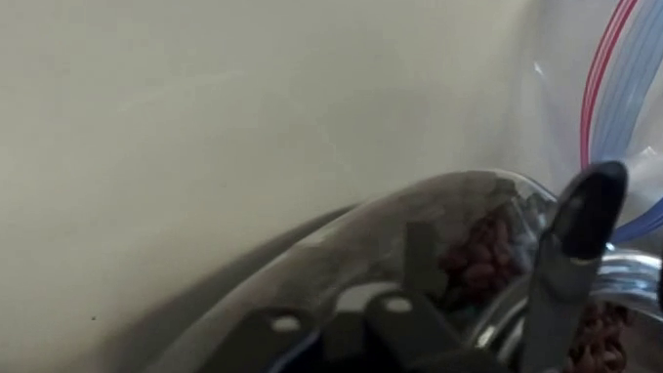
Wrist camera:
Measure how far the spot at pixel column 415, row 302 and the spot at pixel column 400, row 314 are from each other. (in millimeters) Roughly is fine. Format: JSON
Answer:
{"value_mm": 5}
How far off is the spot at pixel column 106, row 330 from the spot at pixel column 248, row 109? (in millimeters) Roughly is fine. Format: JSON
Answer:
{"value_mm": 78}
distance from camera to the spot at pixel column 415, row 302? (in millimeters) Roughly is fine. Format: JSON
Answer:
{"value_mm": 123}
